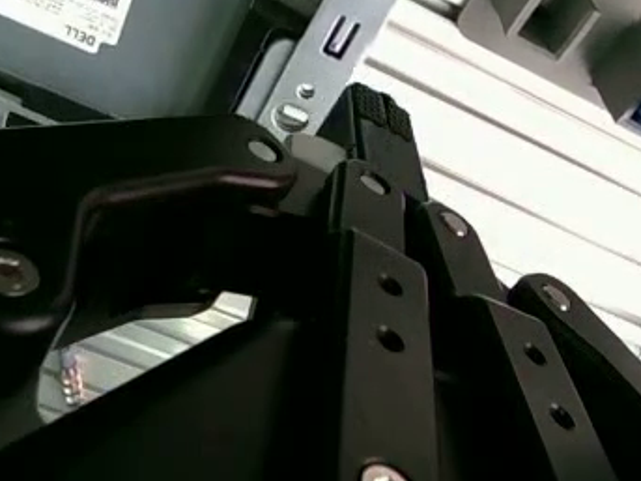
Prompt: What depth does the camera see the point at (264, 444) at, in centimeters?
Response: 7.6 centimeters

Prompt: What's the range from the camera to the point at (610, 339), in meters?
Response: 0.117 meters

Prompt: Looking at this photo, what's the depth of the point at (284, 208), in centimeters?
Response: 11.4 centimeters

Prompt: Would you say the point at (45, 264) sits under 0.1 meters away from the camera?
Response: Yes

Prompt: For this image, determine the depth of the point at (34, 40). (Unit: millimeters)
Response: 202 millimeters

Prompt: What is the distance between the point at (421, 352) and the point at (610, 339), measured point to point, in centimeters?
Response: 4.5 centimeters

